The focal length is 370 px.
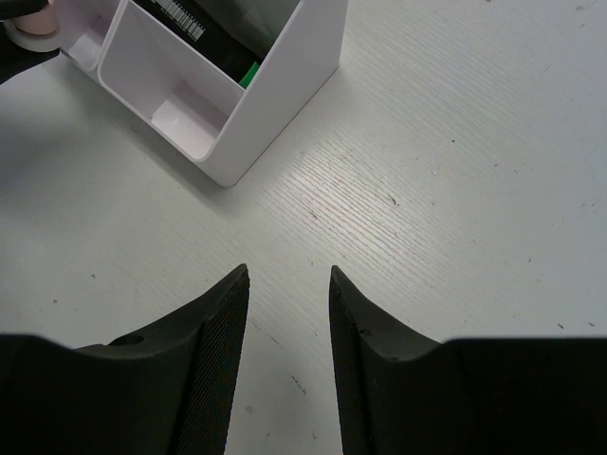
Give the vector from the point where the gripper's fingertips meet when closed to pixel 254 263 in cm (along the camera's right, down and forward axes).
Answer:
(-3.1, 0.6, 13.4)

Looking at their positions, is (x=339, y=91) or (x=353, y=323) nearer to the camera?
(x=353, y=323)

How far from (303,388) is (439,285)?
12.5cm

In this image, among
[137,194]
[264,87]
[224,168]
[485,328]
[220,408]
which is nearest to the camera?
[220,408]

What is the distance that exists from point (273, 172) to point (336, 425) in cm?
19.4

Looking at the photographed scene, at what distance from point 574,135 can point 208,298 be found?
1.027 ft

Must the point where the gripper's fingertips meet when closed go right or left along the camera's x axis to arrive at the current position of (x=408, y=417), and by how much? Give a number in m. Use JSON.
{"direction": "right", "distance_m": 0.020}

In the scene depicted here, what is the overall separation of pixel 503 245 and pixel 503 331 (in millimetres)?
63

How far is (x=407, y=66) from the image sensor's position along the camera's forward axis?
0.299 meters

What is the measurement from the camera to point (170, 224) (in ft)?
0.951

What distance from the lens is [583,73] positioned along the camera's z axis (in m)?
0.293

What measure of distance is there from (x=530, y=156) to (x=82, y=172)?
35.6 centimetres

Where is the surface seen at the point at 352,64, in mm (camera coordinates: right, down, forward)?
(40, -137, 302)

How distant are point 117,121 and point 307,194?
16.9cm

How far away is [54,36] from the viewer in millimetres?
218

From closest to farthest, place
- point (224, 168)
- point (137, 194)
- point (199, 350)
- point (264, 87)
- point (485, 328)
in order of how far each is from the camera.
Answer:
point (199, 350)
point (264, 87)
point (224, 168)
point (485, 328)
point (137, 194)

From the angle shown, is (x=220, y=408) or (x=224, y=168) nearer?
(x=220, y=408)

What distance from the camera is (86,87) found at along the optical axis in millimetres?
307

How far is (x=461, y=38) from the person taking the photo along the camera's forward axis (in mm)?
301

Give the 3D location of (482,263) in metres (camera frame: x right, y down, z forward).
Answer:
(0.133, 0.023, 0.276)

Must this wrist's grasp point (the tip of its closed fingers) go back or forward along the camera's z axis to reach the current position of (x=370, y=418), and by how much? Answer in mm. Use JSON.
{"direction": "back", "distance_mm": 87}

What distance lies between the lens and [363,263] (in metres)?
0.280

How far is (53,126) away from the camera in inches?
11.98

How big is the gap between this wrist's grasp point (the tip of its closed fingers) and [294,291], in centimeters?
13.3

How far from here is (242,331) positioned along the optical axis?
133 millimetres

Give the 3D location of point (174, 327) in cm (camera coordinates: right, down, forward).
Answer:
(-3.0, 2.2, 8.6)

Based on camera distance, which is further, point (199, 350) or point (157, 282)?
point (157, 282)
